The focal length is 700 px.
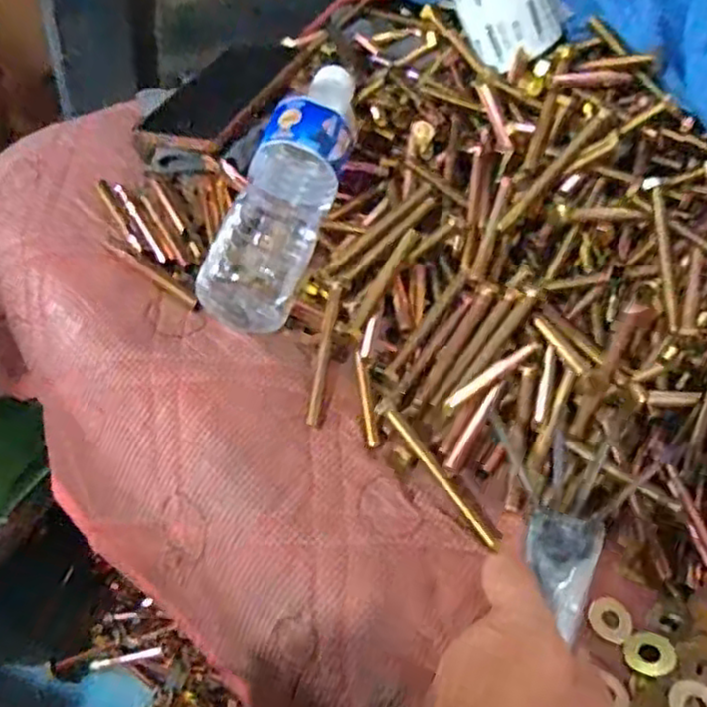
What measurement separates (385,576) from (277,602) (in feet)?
0.201

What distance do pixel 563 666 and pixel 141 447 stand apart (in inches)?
10.51

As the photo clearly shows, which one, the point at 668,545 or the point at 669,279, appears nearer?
the point at 668,545

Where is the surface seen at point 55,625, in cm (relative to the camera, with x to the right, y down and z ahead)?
(-34.2, 31.2, 76.1)

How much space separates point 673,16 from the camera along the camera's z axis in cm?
50.3

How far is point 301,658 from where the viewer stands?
36.8cm

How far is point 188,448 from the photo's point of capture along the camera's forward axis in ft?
1.371

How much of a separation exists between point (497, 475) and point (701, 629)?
0.131 metres

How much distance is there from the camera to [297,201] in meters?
0.514

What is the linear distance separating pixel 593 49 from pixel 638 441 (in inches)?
11.43

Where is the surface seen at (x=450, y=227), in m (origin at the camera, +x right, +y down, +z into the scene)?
(0.066, -0.086, 0.505)

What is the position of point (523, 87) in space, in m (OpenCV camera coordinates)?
(0.119, -0.186, 0.529)

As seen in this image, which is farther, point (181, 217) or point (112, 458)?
point (181, 217)

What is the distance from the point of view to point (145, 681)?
0.740 metres

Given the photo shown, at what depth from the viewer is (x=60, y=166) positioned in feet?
1.763

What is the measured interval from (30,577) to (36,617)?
0.152 feet

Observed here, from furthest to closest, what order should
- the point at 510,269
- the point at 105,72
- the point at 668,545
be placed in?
the point at 105,72 > the point at 510,269 > the point at 668,545

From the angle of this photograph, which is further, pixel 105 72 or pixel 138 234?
pixel 105 72

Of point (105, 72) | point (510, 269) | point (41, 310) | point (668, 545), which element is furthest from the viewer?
point (105, 72)

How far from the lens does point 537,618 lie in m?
0.301

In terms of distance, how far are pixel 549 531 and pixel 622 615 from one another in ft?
0.245

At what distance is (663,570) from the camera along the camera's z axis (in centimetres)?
40.1

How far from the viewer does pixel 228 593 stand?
39.6cm
